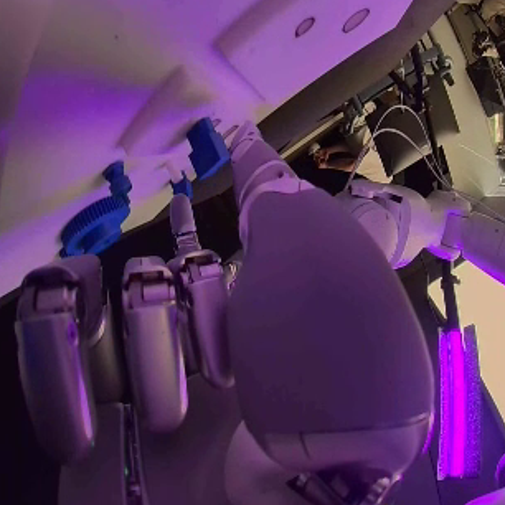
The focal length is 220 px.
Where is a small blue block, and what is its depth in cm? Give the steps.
Position in the image: (207, 147)
Endpoints: (197, 122), (215, 173)
Apparent size = √((215 − 197)² + (173 − 122)²) = 54 px
Actual size ≈ 3.1 cm
Distance = focal length × actual size ÷ apparent size = 220 × 3.1 ÷ 54 = 12.6 cm
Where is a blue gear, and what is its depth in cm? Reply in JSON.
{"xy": [93, 223], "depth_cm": 14.3}
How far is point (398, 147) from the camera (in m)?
1.111
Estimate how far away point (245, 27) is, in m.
0.082
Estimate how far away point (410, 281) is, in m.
2.121
